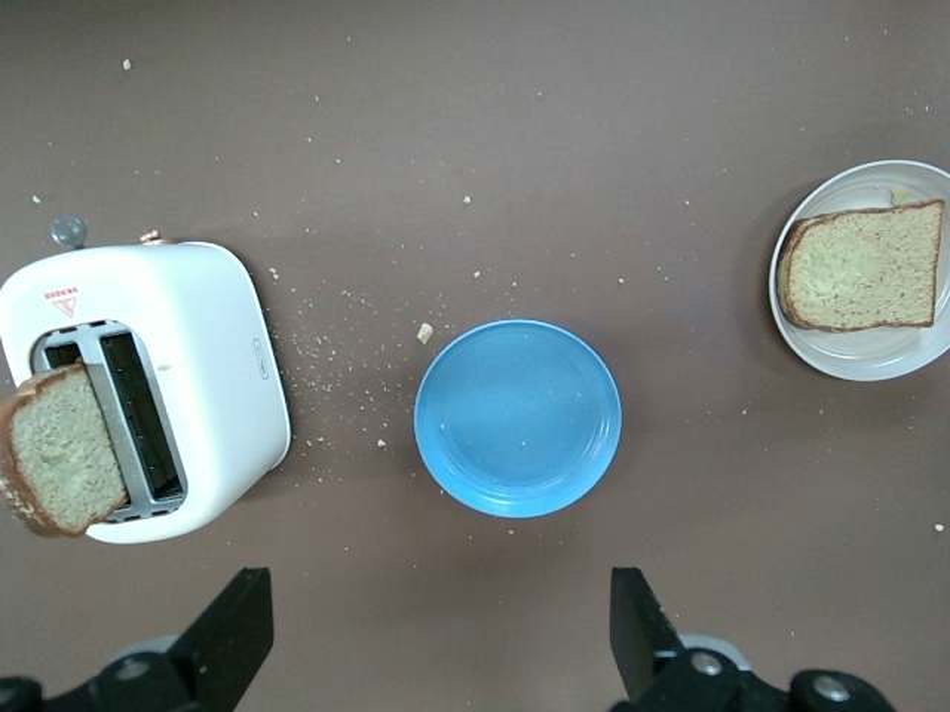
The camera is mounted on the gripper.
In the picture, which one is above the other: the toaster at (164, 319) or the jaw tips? The toaster at (164, 319) appears above the jaw tips in the picture.
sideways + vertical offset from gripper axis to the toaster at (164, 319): It's 0.213 m to the left and 0.071 m up.
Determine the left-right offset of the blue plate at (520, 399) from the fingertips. Just about 0.049 m to the right.
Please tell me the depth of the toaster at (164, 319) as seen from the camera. Approximately 0.402 m.
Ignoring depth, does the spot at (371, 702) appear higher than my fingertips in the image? No.
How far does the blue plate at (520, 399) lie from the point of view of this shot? Maybe 0.562 m.
